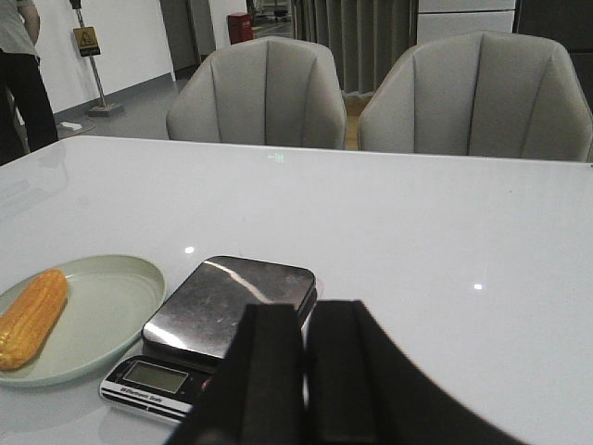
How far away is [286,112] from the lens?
1.246 m

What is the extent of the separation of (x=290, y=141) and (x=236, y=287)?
0.829 metres

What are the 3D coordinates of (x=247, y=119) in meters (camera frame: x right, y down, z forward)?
(-0.130, -0.263, 1.295)

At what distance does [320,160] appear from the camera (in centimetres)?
88.2

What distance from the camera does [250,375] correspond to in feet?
0.266

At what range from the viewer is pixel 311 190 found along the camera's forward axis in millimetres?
767

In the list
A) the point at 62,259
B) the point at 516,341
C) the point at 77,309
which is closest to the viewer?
the point at 516,341

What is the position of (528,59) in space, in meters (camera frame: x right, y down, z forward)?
(0.518, -0.335, 1.016)

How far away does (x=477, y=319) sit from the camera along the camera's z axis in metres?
0.465

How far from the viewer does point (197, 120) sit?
1.263 meters

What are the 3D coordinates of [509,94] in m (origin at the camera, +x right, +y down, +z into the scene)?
(0.489, -0.267, 1.046)

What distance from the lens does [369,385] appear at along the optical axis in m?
0.081

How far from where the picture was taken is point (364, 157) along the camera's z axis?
2.884ft

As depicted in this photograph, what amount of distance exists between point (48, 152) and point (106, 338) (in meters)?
0.730

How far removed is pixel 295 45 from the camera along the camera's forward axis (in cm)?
122.3

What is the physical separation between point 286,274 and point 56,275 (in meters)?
0.263

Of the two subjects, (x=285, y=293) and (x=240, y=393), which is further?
(x=285, y=293)

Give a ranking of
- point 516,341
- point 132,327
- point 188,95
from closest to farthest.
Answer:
point 516,341 < point 132,327 < point 188,95

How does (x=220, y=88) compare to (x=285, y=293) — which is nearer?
(x=285, y=293)

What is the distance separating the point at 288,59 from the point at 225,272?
86.4 cm

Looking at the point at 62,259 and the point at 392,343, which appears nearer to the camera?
the point at 392,343

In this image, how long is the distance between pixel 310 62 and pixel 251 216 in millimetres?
639

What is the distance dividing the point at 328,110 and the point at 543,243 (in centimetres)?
66.0
